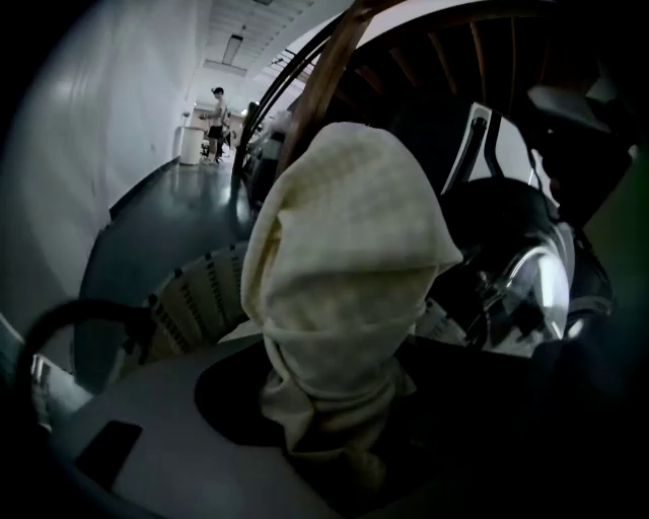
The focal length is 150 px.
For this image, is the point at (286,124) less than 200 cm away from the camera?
Yes
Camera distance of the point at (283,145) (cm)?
Around 99.4 cm.
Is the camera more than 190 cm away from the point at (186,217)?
No
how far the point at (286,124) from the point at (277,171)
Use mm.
It comes to 468 mm.
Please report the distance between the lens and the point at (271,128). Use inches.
Around 39.8 in.
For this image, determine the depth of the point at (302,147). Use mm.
Roughly 865 mm.
